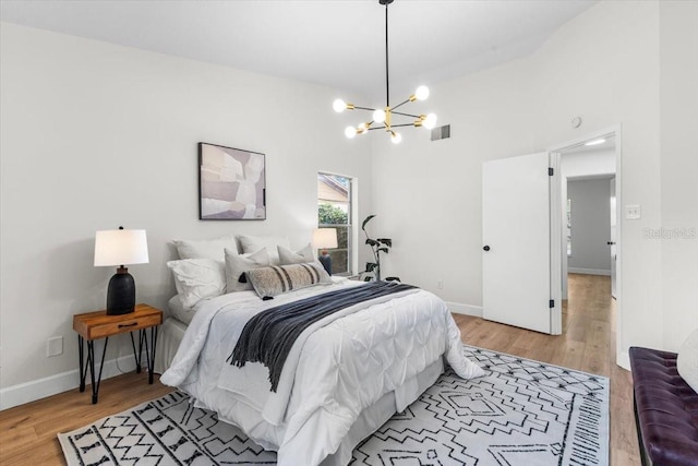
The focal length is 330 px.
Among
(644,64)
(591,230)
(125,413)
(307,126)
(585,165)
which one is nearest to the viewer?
(125,413)

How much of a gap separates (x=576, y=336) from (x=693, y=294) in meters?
1.45

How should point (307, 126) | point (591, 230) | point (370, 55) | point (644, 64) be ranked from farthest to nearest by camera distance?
point (591, 230), point (307, 126), point (370, 55), point (644, 64)

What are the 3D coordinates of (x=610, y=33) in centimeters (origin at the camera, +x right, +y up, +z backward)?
(239, 182, -300)

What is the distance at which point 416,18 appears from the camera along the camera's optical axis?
301 cm

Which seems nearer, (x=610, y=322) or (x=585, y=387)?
(x=585, y=387)

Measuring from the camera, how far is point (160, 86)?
3.12 meters

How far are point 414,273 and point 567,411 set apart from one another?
2.98 meters

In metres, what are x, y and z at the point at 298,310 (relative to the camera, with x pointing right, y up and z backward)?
(-0.34, -0.51, -2.18)

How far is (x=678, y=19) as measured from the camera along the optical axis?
2521 millimetres

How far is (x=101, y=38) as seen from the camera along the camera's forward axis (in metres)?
2.77

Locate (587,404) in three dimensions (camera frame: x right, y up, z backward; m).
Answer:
(1.68, -1.21, -2.32)

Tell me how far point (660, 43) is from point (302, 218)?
3.81m

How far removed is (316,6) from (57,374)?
3648mm

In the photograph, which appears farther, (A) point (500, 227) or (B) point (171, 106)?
(A) point (500, 227)

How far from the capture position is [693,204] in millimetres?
2480

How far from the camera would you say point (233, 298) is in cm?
253

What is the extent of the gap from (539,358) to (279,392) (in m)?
2.63

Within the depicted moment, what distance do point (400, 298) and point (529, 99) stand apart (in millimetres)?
3203

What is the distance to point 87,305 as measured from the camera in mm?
2732

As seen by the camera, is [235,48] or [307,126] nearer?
[235,48]

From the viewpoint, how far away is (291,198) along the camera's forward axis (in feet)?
14.0

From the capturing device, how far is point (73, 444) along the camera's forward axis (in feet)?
6.32
